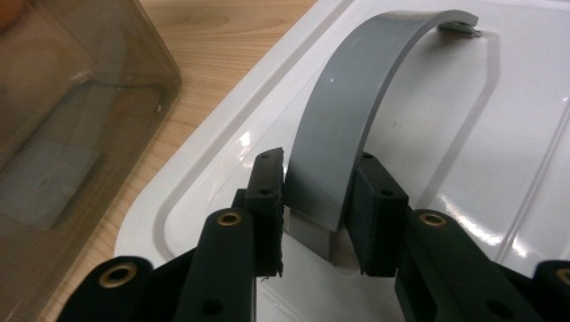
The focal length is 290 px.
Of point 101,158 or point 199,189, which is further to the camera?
point 101,158

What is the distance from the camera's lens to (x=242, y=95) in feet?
0.55

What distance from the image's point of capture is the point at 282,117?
0.15 m

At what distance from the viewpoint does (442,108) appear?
129 mm

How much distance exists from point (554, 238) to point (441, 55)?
0.301ft

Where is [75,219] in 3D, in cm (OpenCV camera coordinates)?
(-11.5, 3.2, 16.0)

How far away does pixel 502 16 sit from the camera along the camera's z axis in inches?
5.78

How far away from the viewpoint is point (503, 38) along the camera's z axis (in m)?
0.14

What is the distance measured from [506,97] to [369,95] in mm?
84

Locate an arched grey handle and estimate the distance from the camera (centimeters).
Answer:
(356, 114), 8.1 centimeters

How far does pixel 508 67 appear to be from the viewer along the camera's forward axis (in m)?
0.13

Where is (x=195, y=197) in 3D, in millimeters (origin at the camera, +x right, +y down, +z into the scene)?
(-44, 18, 143)

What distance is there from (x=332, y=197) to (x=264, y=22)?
0.537 feet

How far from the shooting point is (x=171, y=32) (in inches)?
9.29

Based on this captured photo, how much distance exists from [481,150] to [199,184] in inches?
4.95

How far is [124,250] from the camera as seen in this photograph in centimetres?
12.1

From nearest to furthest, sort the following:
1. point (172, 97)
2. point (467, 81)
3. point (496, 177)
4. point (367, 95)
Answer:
point (367, 95)
point (496, 177)
point (467, 81)
point (172, 97)

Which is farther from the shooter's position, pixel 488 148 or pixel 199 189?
pixel 199 189

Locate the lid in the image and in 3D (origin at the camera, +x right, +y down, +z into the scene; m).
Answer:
(484,134), at (0.081, -0.011, 0.118)
